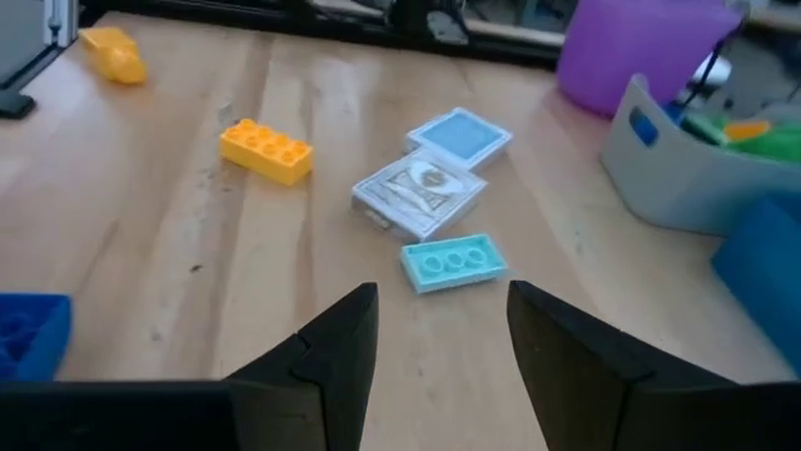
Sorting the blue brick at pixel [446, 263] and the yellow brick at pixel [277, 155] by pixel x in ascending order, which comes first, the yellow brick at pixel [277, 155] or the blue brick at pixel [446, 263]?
the yellow brick

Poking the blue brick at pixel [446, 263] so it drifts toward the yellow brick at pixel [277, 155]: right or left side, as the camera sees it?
right

